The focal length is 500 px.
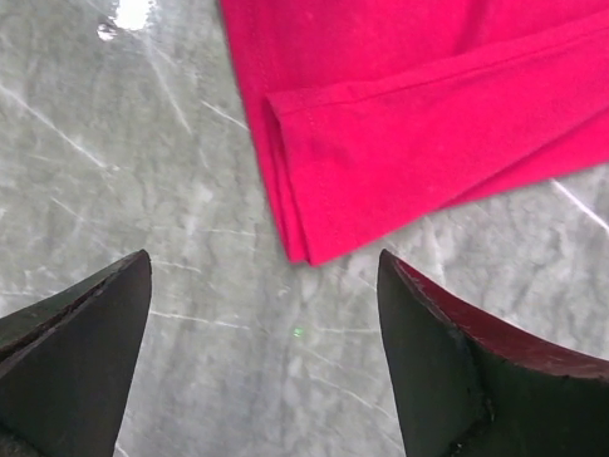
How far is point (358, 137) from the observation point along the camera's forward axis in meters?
0.22

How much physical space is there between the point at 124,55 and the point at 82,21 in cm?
2.2

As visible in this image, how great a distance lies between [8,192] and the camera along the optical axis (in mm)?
203

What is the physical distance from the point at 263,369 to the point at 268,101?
0.404 ft

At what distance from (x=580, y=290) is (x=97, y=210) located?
23.6 cm

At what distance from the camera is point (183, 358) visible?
0.23 m

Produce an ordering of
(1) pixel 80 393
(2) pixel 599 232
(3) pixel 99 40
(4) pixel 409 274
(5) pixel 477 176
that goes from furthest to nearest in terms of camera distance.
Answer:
(2) pixel 599 232
(5) pixel 477 176
(3) pixel 99 40
(4) pixel 409 274
(1) pixel 80 393

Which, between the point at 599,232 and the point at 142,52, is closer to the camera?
the point at 142,52

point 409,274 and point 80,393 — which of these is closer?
point 80,393

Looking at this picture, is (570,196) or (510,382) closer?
(510,382)

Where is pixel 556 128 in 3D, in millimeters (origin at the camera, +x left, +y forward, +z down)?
(-117, 231, -46)

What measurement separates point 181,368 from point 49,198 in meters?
0.10

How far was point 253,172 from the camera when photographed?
22.0cm

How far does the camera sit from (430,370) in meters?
0.10

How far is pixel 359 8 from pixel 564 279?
16.6cm

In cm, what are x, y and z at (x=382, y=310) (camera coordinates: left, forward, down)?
(-2.2, 14.5, 2.3)

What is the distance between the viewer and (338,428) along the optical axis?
243mm

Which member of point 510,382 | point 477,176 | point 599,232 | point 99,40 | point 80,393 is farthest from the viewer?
point 599,232

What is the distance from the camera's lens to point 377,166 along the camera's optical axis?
223mm

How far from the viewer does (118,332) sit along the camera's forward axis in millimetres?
120

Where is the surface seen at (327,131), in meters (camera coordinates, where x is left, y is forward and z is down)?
(-0.010, 0.215, -0.043)

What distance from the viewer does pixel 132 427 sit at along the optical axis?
226mm

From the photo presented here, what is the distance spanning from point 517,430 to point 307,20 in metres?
0.19
